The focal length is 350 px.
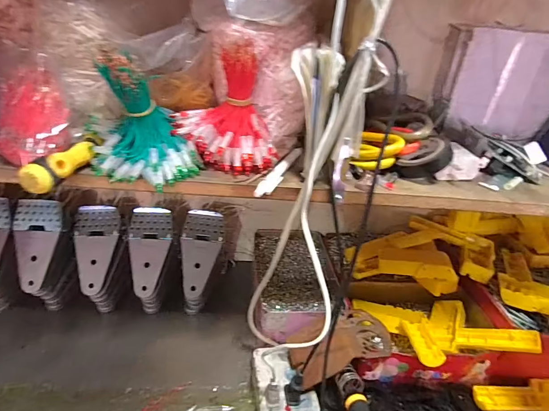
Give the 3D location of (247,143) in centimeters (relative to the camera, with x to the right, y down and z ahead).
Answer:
(-2.9, -6.4, 36.3)

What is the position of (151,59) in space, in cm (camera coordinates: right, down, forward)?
(-11.9, -14.1, 33.6)

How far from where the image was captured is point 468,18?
51.3cm

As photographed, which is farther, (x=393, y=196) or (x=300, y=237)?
(x=300, y=237)

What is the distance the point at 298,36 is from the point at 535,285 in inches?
19.96

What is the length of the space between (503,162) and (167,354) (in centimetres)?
52.9

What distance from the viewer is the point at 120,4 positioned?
0.354 m

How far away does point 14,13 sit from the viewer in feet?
1.198

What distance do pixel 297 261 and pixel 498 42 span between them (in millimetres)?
457

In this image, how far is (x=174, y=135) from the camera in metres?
0.354

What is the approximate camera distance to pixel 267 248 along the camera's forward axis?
25.88 inches

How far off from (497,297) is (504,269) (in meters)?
0.073

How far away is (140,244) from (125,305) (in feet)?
0.390

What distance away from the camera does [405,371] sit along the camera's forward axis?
0.479m

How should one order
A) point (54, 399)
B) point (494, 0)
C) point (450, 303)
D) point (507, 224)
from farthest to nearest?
1. point (507, 224)
2. point (450, 303)
3. point (494, 0)
4. point (54, 399)

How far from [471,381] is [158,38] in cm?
58.7

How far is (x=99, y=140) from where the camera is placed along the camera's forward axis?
1.168ft

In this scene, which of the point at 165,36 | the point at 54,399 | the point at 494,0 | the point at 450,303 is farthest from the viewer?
the point at 450,303

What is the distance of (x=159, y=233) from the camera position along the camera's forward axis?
0.572 metres

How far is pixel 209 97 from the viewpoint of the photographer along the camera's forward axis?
40.2 cm

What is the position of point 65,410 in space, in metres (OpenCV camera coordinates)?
(-0.264, 0.259, 0.440)

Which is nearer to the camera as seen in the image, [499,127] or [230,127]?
[230,127]
